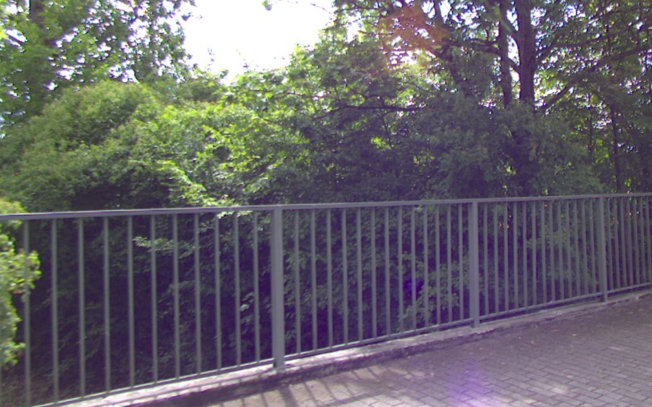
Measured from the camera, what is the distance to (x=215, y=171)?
1119 centimetres

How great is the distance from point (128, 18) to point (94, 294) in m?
8.72

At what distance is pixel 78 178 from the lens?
1200 centimetres

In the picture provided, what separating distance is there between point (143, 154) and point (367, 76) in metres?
4.60

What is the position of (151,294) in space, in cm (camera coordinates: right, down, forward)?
(-374, 186, 1528)

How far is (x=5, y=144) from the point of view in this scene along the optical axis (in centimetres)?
1507

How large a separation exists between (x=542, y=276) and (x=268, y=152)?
4848mm

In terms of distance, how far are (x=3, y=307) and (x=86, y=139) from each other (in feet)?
14.3

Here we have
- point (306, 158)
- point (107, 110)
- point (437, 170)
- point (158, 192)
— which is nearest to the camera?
point (437, 170)

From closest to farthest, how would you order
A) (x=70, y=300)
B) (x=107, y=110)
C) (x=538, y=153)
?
(x=538, y=153), (x=70, y=300), (x=107, y=110)

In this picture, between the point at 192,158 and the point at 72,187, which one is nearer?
the point at 192,158

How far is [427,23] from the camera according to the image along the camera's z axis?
744 centimetres

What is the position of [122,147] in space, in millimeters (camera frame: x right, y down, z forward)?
(-3482, -938, 12128)

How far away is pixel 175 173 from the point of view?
9786 millimetres

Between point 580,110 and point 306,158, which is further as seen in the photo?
point 580,110

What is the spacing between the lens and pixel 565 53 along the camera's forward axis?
10.2m

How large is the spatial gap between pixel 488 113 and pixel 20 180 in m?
8.15

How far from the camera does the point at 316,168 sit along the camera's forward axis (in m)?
9.91

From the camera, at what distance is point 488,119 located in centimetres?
744

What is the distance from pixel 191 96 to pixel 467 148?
8.67 metres

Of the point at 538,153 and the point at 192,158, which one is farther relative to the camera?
the point at 192,158

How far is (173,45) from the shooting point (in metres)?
20.0

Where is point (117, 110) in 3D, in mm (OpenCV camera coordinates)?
(-3920, -1717, 13253)
